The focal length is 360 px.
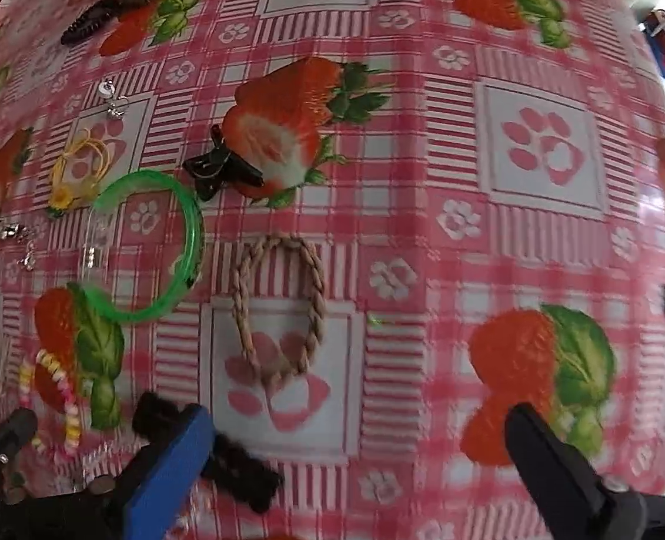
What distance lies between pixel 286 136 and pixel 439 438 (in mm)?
159

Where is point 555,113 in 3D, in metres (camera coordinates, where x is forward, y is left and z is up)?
(0.156, -0.118, 0.089)

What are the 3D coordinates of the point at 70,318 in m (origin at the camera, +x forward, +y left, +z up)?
(0.171, 0.155, -0.024)

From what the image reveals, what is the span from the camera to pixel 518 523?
13.1 cm

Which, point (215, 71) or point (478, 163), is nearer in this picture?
point (478, 163)

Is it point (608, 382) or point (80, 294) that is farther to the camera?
point (80, 294)

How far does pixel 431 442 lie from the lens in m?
0.143

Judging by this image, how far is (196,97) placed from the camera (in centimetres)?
18.1

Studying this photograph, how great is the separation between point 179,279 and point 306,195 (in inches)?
2.74

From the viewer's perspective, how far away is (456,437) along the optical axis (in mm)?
142

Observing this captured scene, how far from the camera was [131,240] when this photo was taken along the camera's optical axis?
17.2cm

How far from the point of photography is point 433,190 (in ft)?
0.516

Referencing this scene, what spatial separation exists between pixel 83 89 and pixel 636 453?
1.402 feet

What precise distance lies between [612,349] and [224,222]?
204 mm

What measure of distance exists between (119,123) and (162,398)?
6.52 inches

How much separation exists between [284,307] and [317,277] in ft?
0.065

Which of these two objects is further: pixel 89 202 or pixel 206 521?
pixel 89 202

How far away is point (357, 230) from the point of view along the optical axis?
0.159 meters

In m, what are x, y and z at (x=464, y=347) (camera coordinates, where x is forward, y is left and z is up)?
(0.147, -0.057, -0.033)

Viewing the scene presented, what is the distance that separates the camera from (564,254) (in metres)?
0.148

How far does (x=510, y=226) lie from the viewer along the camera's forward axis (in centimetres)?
15.2
